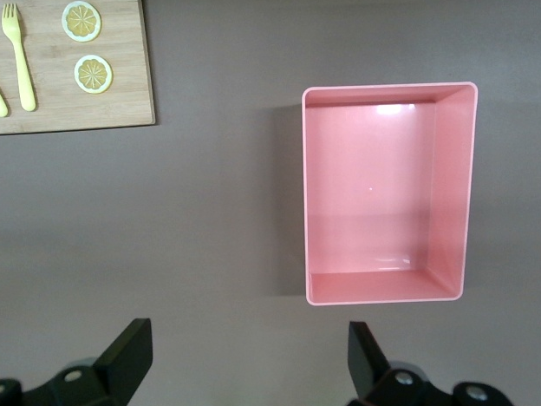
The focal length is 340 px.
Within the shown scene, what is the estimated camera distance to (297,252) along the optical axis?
60.3 cm

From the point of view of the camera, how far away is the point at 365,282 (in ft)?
1.868

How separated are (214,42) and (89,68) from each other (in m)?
0.205

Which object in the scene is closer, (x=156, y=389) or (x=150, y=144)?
(x=150, y=144)

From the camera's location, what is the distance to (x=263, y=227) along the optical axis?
0.596 meters

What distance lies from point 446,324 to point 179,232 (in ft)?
1.721

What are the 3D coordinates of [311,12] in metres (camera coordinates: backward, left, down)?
(-0.532, -0.066, -0.303)

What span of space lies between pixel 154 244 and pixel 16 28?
40.2 centimetres

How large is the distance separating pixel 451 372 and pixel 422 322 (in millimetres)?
124

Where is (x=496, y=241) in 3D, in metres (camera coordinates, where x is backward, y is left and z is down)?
(-0.591, -0.406, 0.069)

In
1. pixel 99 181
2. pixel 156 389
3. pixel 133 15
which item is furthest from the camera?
pixel 156 389

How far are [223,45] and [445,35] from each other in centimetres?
35.8

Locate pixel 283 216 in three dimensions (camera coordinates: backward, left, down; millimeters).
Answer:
(-592, -24, 24)

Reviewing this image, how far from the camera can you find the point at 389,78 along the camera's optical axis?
547mm

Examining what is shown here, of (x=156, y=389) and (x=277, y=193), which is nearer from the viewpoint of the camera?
(x=277, y=193)

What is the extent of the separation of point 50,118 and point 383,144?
558mm

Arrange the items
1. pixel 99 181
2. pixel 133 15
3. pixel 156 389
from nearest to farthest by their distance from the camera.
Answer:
pixel 133 15 < pixel 99 181 < pixel 156 389

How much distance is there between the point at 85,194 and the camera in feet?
1.939

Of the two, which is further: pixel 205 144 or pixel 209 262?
pixel 209 262

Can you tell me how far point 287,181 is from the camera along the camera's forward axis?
1.906ft

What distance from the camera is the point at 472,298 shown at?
611 millimetres

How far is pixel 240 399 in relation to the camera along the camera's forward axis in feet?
2.163

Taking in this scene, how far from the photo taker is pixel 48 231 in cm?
60.4
